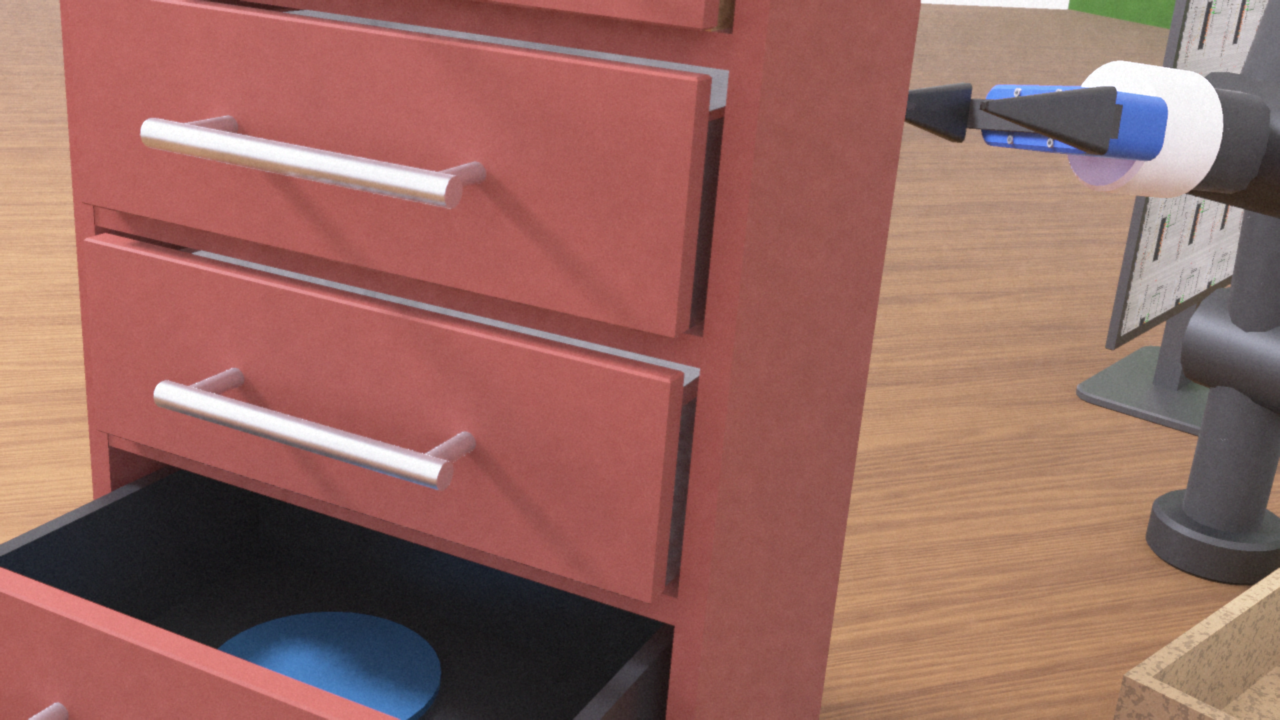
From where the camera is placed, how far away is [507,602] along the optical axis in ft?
2.13

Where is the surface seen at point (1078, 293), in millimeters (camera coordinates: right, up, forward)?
(554, 84, 1730)

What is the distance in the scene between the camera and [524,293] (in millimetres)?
485

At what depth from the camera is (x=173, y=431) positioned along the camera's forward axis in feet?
1.91

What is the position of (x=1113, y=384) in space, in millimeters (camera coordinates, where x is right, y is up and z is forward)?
(479, -25, 1388)

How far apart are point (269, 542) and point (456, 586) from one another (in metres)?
0.11

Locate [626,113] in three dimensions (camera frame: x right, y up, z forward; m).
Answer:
(-0.004, 0.081, 0.448)

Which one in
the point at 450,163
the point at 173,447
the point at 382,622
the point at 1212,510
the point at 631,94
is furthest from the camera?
the point at 1212,510

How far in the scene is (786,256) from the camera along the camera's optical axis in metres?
0.50

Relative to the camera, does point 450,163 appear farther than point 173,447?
No

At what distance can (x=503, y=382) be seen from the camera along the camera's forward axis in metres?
0.50

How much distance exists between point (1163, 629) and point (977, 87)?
266.2 centimetres

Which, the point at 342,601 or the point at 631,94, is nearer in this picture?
the point at 631,94

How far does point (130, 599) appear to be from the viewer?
63.3cm

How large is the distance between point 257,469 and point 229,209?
0.358 feet

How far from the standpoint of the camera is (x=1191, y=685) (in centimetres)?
80.0

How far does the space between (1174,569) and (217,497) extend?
0.72 meters

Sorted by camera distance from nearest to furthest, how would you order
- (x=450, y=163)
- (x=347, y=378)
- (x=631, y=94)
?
(x=631, y=94) → (x=450, y=163) → (x=347, y=378)

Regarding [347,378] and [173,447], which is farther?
[173,447]

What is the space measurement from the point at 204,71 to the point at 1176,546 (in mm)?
803

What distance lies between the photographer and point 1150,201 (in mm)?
1126

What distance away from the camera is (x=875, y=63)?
1.804 feet

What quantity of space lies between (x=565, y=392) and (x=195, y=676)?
0.16 m
